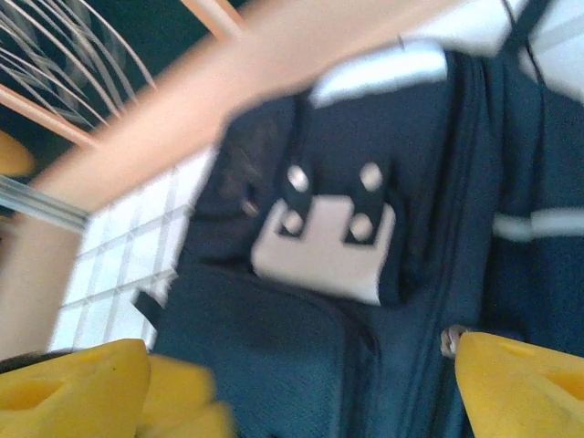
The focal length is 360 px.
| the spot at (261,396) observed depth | 8.9 inches |
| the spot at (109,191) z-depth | 29.1 inches |
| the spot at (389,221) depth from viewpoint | 8.3 inches |
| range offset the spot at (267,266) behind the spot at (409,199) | 1.9 inches |
